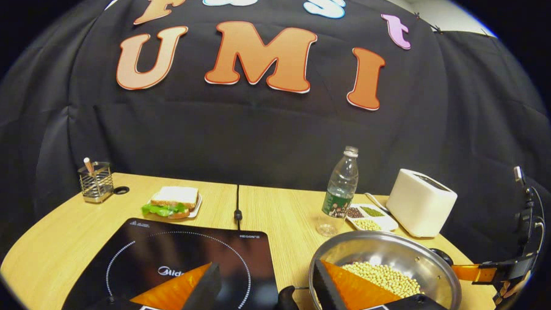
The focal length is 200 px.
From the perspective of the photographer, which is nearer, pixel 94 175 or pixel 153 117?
pixel 94 175

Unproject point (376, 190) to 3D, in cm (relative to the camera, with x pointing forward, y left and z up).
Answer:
(68.7, -40.2, -14.5)

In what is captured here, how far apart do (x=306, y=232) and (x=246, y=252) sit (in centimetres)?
18.8

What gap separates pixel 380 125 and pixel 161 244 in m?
0.733

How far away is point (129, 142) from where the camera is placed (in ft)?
1.936

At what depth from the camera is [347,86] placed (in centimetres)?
60.1

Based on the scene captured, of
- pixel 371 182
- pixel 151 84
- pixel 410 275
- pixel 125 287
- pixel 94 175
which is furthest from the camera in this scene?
pixel 371 182

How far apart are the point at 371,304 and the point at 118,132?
2.818ft

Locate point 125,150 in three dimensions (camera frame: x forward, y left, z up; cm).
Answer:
(59.5, 57.5, 4.5)

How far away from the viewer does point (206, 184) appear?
2.008 feet

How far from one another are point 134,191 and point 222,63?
0.542 meters

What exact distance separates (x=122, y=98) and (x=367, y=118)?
35.49 inches

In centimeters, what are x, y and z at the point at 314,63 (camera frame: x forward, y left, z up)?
(58.5, -13.5, 35.2)

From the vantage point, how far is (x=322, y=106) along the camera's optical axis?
24.24 inches

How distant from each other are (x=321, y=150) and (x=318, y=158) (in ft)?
0.114

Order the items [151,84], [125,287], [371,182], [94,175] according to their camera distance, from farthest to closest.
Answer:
[371,182]
[151,84]
[94,175]
[125,287]

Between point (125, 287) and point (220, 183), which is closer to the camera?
point (125, 287)

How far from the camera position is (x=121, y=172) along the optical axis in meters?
0.615

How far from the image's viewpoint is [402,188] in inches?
19.55

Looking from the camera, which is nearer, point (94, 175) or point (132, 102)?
point (94, 175)

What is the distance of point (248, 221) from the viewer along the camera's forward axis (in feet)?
1.425

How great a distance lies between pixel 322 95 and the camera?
60.8 cm

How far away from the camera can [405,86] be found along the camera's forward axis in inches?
22.96
